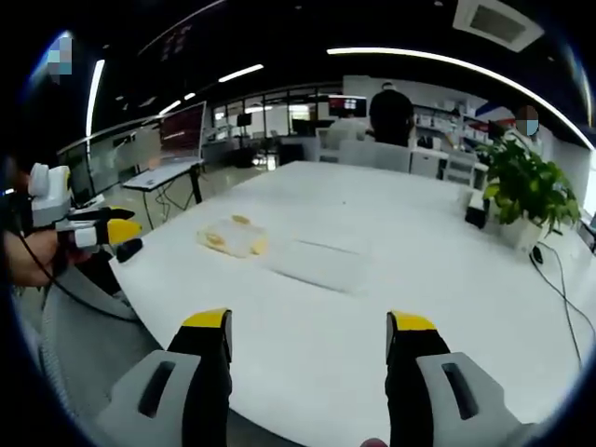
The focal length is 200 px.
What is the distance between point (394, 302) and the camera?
0.274 m

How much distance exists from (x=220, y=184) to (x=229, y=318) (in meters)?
4.052

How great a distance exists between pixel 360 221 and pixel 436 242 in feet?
0.685

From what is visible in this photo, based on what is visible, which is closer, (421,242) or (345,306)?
(345,306)

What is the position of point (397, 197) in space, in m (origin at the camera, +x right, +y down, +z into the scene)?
(0.334, -0.106, 0.662)

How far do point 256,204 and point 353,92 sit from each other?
18.814 ft

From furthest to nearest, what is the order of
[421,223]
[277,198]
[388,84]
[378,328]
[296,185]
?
1. [388,84]
2. [296,185]
3. [277,198]
4. [421,223]
5. [378,328]

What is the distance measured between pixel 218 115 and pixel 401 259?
21.816 ft

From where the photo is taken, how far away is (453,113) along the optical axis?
3560 millimetres

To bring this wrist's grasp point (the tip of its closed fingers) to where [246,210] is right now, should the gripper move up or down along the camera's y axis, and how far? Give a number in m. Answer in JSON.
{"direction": "up", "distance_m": 0.104}

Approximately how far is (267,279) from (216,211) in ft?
1.238

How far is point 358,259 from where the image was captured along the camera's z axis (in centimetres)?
37.4

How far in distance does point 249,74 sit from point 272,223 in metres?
6.287

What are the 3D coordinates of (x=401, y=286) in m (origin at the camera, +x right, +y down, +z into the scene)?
(0.166, 0.103, 0.301)

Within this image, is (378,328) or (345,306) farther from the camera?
(345,306)

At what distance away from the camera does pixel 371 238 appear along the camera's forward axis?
43.4cm

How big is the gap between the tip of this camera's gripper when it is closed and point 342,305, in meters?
0.169

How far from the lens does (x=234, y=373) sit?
0.590 feet

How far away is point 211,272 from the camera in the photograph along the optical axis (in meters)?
0.347

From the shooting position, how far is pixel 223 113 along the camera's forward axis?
5.099 metres

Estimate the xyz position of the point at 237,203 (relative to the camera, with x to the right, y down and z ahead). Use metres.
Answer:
(-0.235, -0.081, 0.655)

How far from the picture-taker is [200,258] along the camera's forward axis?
385mm

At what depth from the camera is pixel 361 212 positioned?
0.557 m

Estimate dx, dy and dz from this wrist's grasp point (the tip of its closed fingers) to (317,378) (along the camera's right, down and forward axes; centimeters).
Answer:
(0.2, 12.1, 5.2)

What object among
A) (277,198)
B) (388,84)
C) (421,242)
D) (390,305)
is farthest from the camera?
(388,84)

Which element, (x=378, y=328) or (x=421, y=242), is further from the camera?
(x=421, y=242)

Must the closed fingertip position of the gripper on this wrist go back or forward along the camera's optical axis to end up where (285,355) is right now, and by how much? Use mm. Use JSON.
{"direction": "forward", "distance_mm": 81}
